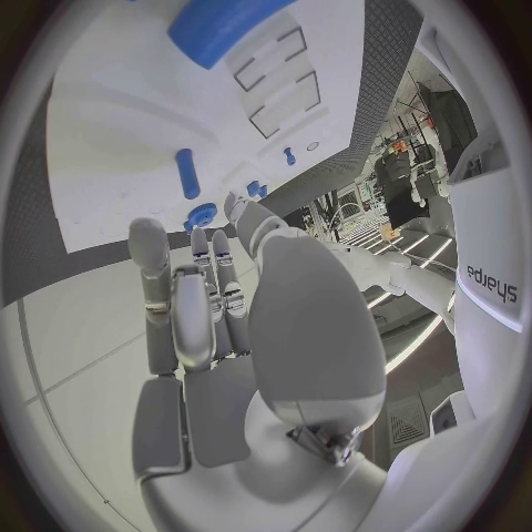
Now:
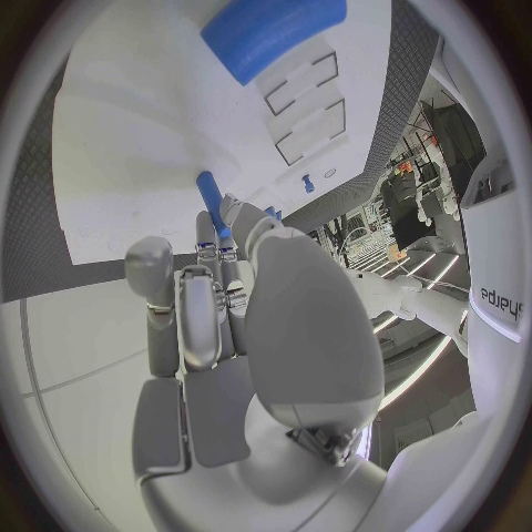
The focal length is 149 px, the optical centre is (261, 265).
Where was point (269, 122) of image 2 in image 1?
[242, 98]
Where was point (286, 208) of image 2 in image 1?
[271, 182]
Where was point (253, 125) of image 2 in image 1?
[227, 103]
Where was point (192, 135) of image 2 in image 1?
[170, 117]
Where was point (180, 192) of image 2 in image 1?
[163, 170]
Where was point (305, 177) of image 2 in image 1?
[286, 150]
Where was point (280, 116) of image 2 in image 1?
[252, 92]
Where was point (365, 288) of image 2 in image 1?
[353, 262]
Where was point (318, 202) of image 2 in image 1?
[305, 176]
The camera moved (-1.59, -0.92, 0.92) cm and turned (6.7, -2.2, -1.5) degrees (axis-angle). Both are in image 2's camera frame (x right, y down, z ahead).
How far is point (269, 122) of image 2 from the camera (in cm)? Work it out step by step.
Match in image 1: (242, 98)
Lens distortion: too large to triangulate
Estimated depth ~ 10.1 cm
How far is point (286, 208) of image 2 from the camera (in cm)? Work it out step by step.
Match in image 1: (271, 182)
Lens distortion: too large to triangulate
Estimated depth ~ 29.5 cm
